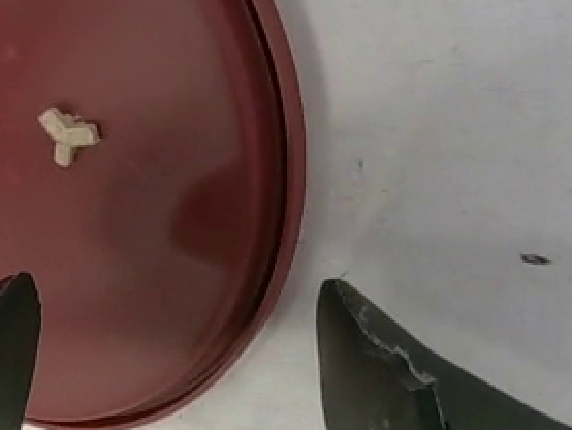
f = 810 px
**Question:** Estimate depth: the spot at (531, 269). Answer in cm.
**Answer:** 14.6 cm

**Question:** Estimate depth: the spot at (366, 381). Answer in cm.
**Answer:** 10.9 cm

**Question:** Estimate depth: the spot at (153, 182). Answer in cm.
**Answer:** 15.7 cm

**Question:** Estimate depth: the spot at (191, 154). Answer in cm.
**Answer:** 15.3 cm

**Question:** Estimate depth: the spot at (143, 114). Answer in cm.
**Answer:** 15.4 cm

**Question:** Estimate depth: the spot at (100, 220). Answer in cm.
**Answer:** 16.5 cm

